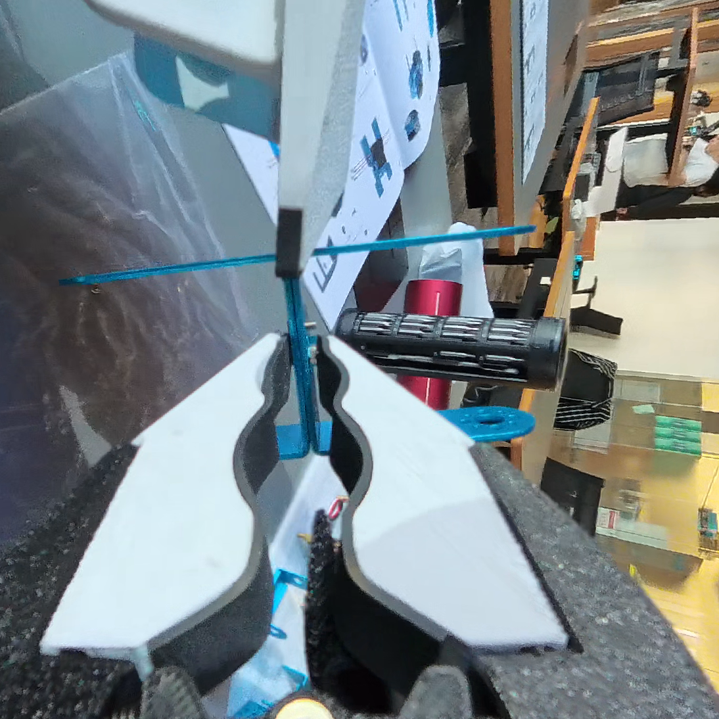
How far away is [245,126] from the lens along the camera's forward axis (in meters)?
0.156

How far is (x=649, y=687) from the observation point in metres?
0.060

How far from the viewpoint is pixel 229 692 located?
1.172 ft

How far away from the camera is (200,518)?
3.00 inches

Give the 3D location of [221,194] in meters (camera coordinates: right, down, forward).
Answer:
(-0.086, -0.097, 0.317)

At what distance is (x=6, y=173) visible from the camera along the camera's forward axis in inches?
7.88

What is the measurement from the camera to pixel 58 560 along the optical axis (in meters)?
0.068

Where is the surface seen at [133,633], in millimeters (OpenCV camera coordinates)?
(-28, 34, 60)

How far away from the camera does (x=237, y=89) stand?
153mm

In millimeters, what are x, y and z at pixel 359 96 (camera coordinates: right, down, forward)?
(-5, -213, 453)

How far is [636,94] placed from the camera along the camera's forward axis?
371.8 cm

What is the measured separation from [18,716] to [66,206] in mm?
223

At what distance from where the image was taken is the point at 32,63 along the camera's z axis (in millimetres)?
208
